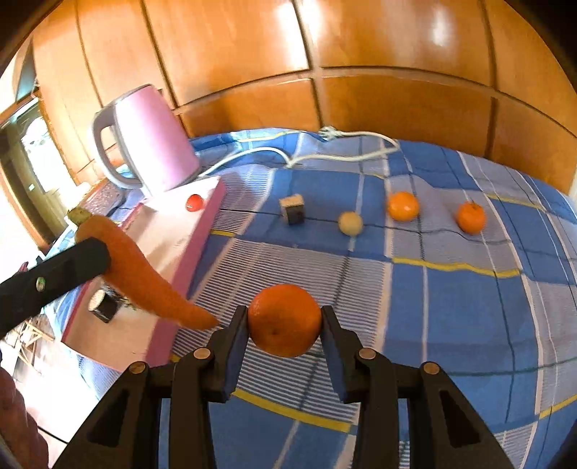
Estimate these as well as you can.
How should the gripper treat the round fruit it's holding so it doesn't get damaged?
Grip it gently, without squeezing.
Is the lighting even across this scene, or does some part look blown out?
The bright area at the far left is overexposed, while the rest is reasonably well lit.
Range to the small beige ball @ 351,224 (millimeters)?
223 millimeters
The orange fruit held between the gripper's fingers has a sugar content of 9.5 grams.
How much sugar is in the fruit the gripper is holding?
9.5 grams
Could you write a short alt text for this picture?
A robot gripper holds an orange fruit above a blue plaid cloth scattered with small round items, beside a box with a pink pitcher.
